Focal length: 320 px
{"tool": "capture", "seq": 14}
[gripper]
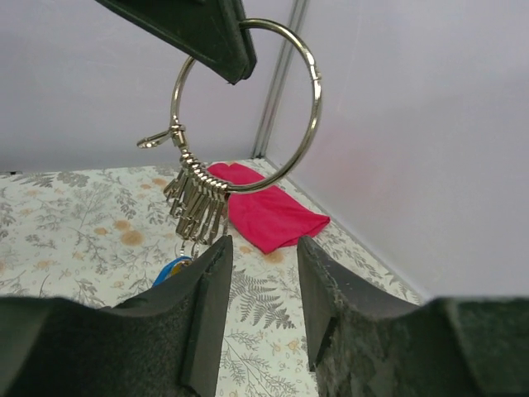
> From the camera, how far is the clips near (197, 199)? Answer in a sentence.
The camera sees the clips near (197, 199) at a depth of 17 centimeters.
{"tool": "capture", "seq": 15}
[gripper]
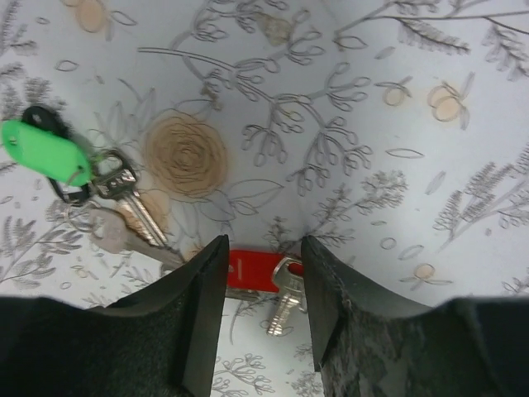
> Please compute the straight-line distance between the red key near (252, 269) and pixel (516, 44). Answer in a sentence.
Between the red key near (252, 269) and pixel (516, 44), the distance is 14 centimeters.
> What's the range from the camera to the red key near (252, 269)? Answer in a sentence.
The red key near (252, 269) is at a depth of 16 centimeters.
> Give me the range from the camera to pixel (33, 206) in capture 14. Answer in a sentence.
Pixel (33, 206) in capture 14 is at a depth of 58 centimeters.
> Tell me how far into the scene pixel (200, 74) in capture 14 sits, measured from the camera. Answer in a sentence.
The depth of pixel (200, 74) in capture 14 is 81 centimeters.
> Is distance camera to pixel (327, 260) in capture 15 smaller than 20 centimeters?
yes
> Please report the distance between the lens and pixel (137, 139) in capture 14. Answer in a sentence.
Measured from the camera, pixel (137, 139) in capture 14 is 81 centimeters away.
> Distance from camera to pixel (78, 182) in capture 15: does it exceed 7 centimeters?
yes
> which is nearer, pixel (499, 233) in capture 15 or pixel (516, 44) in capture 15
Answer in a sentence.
Comparing how far pixel (499, 233) in capture 15 and pixel (516, 44) in capture 15 are from the camera, the nearer is pixel (516, 44) in capture 15.
